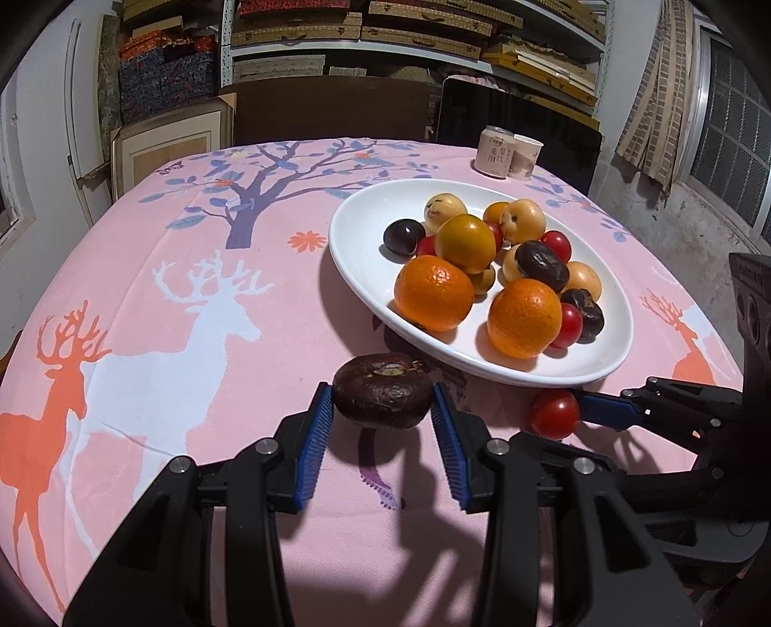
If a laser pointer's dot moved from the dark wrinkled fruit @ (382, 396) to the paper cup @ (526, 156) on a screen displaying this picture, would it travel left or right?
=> right
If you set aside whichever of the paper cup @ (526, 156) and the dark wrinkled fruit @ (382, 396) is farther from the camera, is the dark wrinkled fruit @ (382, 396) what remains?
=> yes
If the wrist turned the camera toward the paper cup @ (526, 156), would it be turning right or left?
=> right
